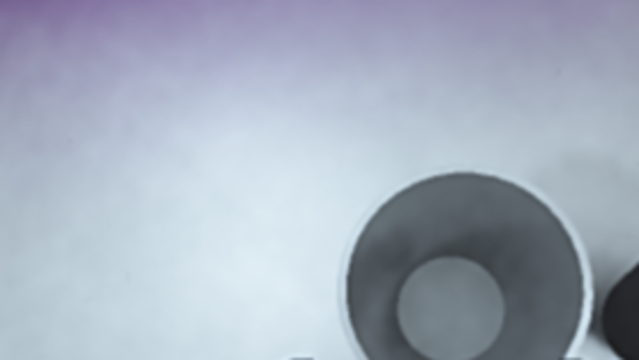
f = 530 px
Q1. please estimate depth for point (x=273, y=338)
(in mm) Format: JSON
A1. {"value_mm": 278}

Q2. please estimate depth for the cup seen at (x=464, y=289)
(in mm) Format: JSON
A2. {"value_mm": 263}

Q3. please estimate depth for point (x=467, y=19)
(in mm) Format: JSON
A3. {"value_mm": 317}

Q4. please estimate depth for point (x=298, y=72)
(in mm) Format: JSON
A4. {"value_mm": 325}

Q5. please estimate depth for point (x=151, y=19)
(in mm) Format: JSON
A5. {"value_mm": 363}

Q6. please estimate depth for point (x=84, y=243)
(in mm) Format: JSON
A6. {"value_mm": 319}

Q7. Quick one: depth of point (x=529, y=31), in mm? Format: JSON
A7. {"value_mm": 307}

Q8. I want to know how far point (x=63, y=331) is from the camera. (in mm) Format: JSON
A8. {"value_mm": 304}

